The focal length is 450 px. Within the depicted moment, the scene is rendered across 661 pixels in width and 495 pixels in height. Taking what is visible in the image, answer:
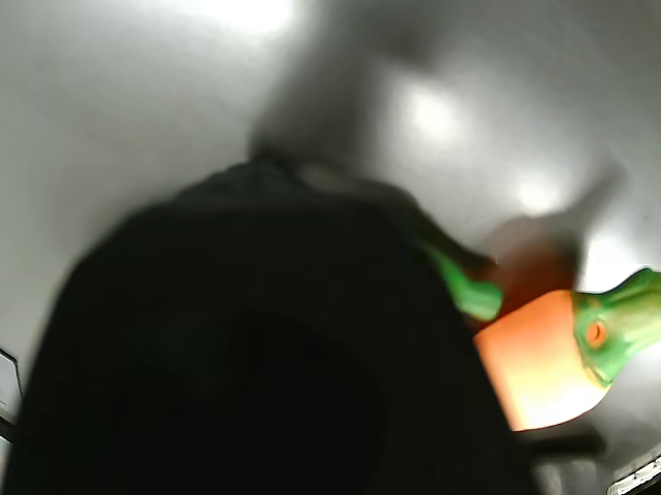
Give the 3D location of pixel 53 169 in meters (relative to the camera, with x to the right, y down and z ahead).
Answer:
(-0.086, -0.026, 0.120)

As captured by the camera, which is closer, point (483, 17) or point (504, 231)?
point (483, 17)

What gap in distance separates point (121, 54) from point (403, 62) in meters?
0.07

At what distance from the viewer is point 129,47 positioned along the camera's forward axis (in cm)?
9.6

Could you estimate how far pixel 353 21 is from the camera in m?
0.09

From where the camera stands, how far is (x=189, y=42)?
9.6 centimetres

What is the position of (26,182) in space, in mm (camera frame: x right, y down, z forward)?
(-101, -24, 123)

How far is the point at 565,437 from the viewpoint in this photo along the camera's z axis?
8.67 inches

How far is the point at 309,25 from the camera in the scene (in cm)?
9.2

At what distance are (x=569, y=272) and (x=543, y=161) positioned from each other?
0.154 ft

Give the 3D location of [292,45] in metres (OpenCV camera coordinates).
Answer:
(-0.006, -0.048, 0.095)

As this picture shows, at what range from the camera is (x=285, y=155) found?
0.12 m

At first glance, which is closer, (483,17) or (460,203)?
(483,17)

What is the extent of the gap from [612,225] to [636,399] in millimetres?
156

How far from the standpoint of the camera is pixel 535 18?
0.273 feet

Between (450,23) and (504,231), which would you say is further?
(504,231)

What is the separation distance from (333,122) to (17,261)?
5.50 inches

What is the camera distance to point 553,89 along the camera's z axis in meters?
0.09

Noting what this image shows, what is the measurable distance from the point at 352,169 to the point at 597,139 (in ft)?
0.23

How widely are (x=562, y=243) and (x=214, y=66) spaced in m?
0.12

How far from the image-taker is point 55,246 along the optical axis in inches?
5.55
